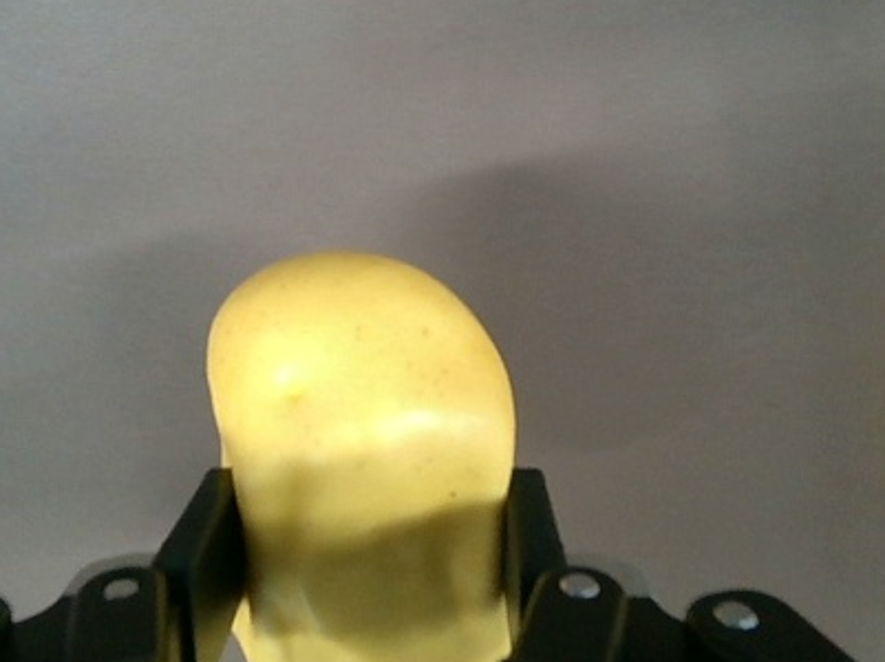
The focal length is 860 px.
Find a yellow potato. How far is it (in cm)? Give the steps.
Position in the image: (360, 385)
Opposite edges: (240, 508), (508, 478)
Size in the image = sqrt((508 - 240)**2 + (508 - 478)**2) = 270 px
Physical size ~ 4.7 cm
Depth = focal length * physical size / size in the image = 860 * 4.7 / 270 = 15.0 cm
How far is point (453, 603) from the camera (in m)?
0.15
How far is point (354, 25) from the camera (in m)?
0.23
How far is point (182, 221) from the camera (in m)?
0.24
